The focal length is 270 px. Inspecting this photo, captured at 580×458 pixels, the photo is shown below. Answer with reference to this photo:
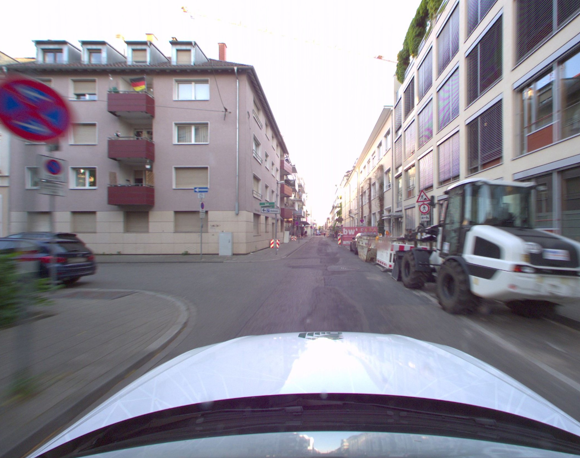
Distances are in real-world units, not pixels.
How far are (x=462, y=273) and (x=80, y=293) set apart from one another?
890cm

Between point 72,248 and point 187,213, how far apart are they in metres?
9.45

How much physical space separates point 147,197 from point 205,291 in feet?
40.0

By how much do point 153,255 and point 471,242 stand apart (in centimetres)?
1788

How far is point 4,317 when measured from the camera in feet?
15.1

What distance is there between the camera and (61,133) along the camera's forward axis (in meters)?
2.97

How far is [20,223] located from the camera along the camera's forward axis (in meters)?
18.9

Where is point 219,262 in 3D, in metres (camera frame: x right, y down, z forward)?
(-3.64, 1.75, 14.72)

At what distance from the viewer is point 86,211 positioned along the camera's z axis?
18.3m

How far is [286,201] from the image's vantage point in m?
38.3

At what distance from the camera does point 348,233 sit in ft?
83.9

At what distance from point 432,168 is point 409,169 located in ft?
15.6

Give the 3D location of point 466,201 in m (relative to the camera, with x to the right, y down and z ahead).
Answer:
(3.37, -0.51, 4.76)

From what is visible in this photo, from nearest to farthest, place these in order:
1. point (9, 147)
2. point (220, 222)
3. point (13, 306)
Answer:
point (9, 147), point (13, 306), point (220, 222)

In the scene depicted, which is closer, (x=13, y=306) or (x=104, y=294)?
(x=13, y=306)

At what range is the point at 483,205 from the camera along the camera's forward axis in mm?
4529

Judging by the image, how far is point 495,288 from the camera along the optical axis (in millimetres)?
3795

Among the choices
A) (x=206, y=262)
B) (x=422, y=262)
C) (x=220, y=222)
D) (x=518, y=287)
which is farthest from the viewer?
(x=220, y=222)

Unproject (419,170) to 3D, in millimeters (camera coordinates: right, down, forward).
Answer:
(9174, -4052, 18089)

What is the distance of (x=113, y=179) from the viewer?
18.0 m

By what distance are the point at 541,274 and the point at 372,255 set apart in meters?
9.00

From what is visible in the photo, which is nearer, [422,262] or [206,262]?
[422,262]
